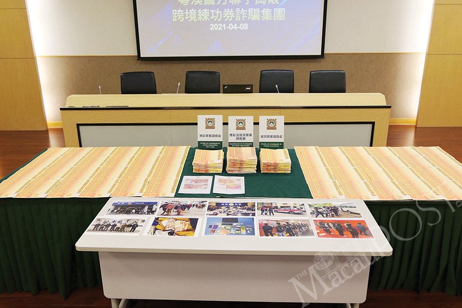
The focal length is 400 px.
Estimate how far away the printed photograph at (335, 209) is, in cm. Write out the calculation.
Edges: (310, 212), (359, 212)
True size ≈ 29.5 cm
Size in pixels = 359 − 310 = 49 px
Depth = focal length × true size ÷ size in pixels = 400 × 29.5 ÷ 49 = 240.8 cm
